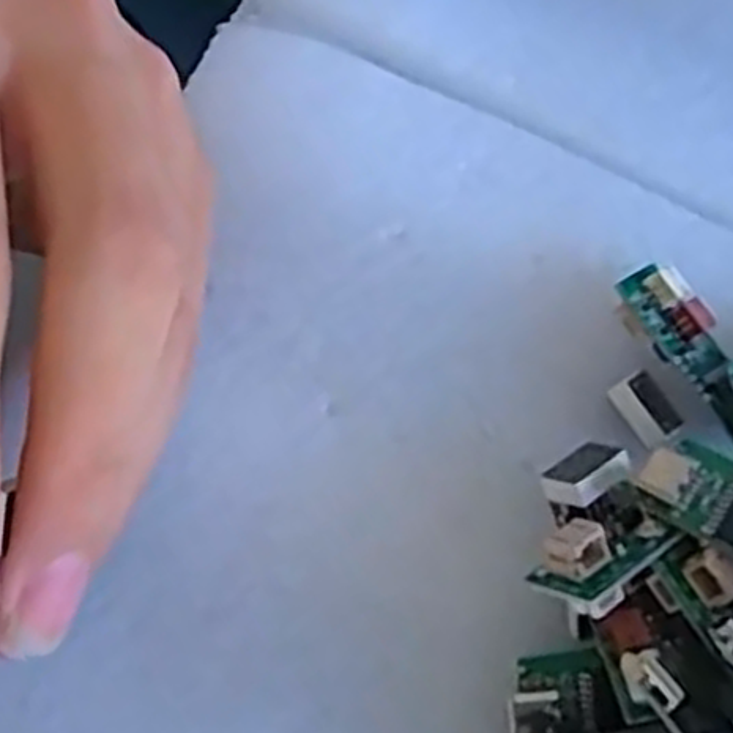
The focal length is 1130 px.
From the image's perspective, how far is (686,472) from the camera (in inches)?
7.03

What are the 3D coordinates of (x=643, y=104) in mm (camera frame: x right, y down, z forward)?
(53, -51, 220)

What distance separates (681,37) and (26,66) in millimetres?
134

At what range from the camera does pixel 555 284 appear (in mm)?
206

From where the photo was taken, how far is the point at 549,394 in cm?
20.2

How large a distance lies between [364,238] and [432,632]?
70 millimetres

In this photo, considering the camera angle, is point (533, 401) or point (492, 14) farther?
point (492, 14)

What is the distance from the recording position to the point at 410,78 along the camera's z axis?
217mm

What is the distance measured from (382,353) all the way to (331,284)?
1.6 centimetres

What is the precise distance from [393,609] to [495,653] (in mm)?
18

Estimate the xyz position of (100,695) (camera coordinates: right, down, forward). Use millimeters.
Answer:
(-43, 53, 183)

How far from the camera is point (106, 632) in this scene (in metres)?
0.186

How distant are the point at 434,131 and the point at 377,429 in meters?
0.058

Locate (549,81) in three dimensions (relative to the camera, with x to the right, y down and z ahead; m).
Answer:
(0.035, -0.056, 0.219)

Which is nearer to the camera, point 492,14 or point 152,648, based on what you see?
point 152,648

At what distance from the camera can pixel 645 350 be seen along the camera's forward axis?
0.658 feet

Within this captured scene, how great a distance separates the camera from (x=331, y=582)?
0.191 m

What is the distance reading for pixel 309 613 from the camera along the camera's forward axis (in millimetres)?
188

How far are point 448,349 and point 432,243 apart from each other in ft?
0.065

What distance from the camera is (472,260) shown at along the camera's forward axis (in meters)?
0.207

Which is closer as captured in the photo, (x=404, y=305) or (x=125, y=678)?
(x=125, y=678)
